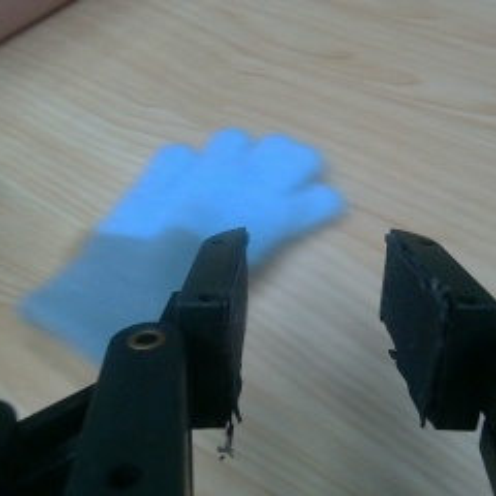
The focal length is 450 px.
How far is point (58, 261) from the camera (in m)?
0.188
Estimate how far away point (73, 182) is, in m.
0.212
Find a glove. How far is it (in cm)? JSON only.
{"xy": [218, 207], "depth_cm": 18.3}
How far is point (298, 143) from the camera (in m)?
0.208
